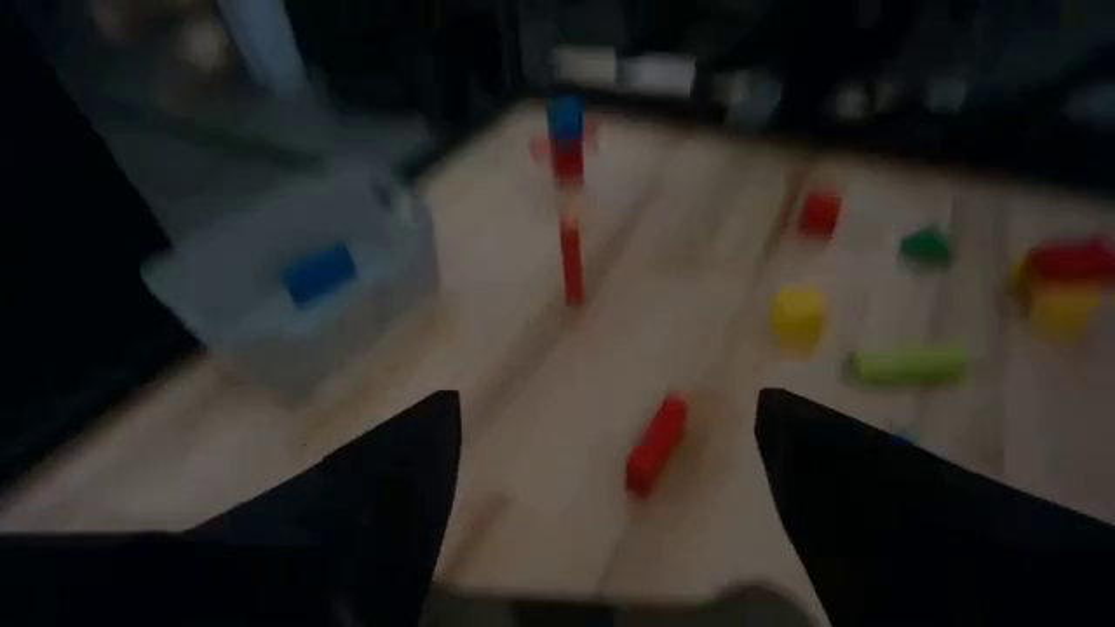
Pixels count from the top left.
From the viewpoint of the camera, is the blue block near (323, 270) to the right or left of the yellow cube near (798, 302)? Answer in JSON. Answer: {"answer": "left"}
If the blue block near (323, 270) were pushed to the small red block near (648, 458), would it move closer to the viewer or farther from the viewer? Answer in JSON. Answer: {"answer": "closer"}
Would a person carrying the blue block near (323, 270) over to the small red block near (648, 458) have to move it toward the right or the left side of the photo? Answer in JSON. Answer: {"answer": "right"}
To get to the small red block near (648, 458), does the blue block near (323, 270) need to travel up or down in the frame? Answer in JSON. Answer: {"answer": "down"}
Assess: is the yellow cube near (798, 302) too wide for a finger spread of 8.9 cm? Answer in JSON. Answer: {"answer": false}
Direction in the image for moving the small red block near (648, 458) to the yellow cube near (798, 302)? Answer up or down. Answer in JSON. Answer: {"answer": "up"}
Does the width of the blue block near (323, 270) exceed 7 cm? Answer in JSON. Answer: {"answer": false}
